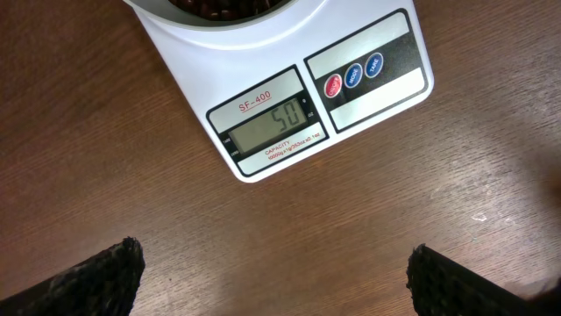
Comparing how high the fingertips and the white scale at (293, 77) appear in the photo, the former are lower.
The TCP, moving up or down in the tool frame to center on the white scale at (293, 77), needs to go 0.038 m up.
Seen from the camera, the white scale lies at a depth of 0.185 m.
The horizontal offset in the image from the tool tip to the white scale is 0.008 m to the right.
